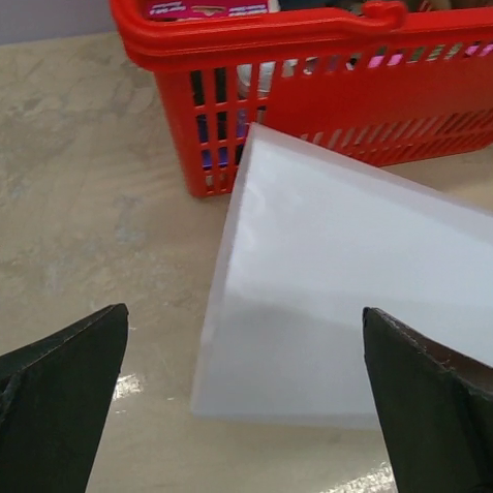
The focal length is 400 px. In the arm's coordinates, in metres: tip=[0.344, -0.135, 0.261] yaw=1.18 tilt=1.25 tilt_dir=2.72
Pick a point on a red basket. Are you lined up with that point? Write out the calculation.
Red basket: at (391, 85)
Where the gripper would land if lowered vertically: (235, 345)
Offset right in the picture ≈ 0.114 m
Offset up in the picture ≈ 0.202 m
Picture right, in the arm's axes = (cos(yaw), sin(yaw)) = (cos(1.18), sin(1.18)) = (0.381, 0.925)
Picture up, in the arm's axes = (-sin(yaw), cos(yaw)) = (-0.925, 0.381)
Move = offset right × picture right + offset up × picture up = 0.114 × (0.381, 0.925) + 0.202 × (-0.925, 0.381) = (-0.143, 0.182) m
New position = tip + move = (0.344, -0.135) + (-0.143, 0.182) = (0.201, 0.047) m
Distance to move = √((-0.143)² + 0.182²) = 0.231 m
Lined up (within 0.02 m)? 0.231 ≥ 0.02, so no
